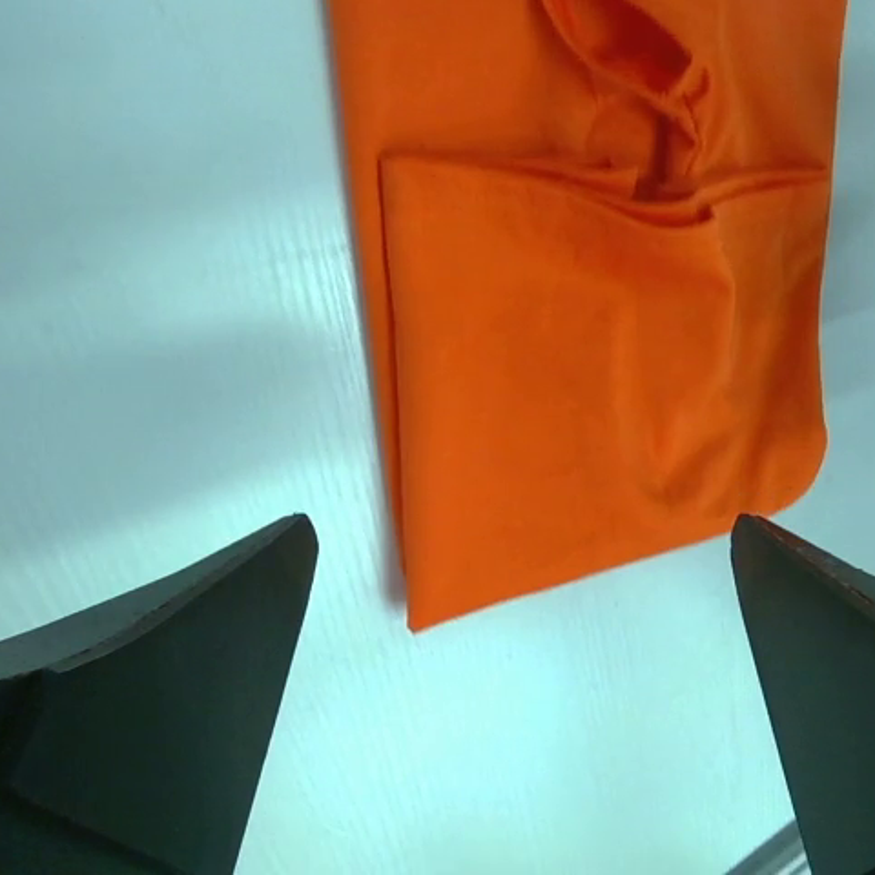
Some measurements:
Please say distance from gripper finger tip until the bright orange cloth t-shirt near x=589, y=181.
around 16.9 cm

